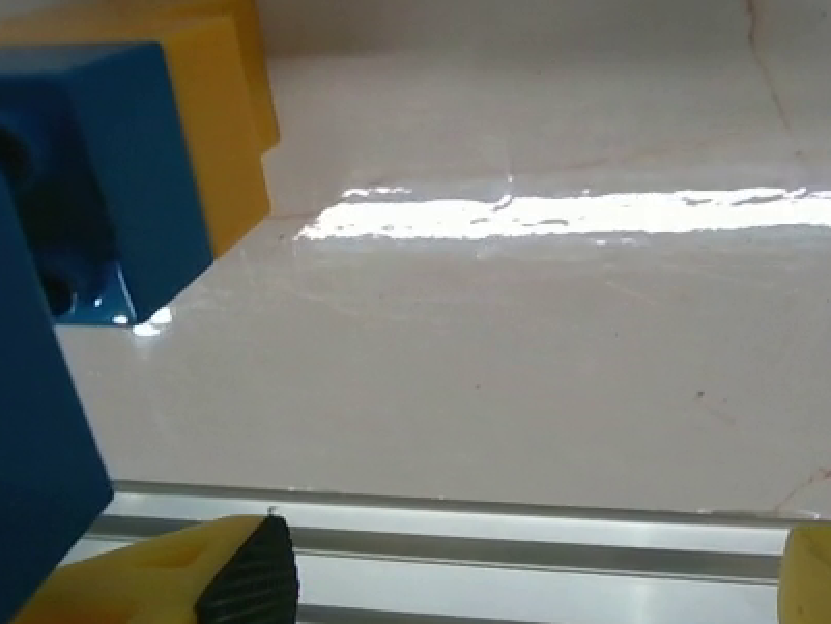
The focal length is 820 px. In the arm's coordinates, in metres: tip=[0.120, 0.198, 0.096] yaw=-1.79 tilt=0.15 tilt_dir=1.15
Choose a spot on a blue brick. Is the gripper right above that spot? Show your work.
Blue brick: pixel (71, 173)
Spot straight below the gripper: (594, 257)
Gap right in the image ≈ -0.061 m
Gap up in the image ≈ 0.039 m
Image right, in the arm's axes = (cos(yaw), sin(yaw)) = (cos(-1.79), sin(-1.79)) = (-0.217, -0.976)
Image up, in the arm's axes = (-sin(yaw), cos(yaw)) = (0.976, -0.217)
Move = gap right × image right + gap up × image up = -0.061 × (-0.217, -0.976) + 0.039 × (0.976, -0.217) = (0.051, 0.051) m
Goal = tip + move = (0.120, 0.198) + (0.051, 0.051) = (0.171, 0.249) m
Length of the move = √(0.051² + 0.051²) = 0.072 m
Lined up (within 0.02 m)? 0.072 ≥ 0.02, so no
